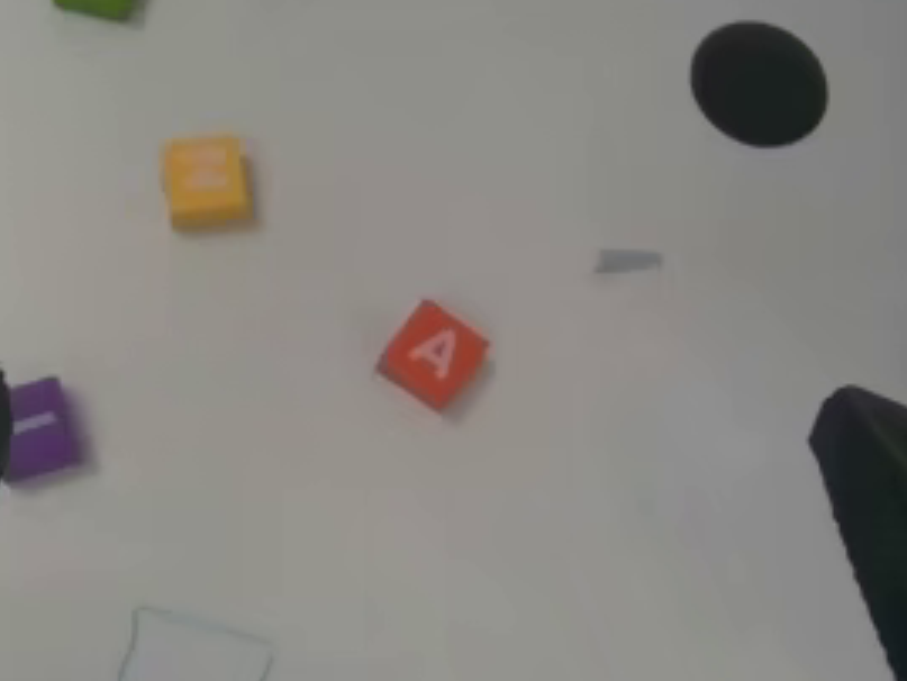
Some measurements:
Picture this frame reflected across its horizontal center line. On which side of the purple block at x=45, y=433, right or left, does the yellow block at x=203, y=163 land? right
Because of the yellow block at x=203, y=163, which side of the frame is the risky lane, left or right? left
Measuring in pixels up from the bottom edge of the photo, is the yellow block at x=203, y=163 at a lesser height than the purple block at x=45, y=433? no
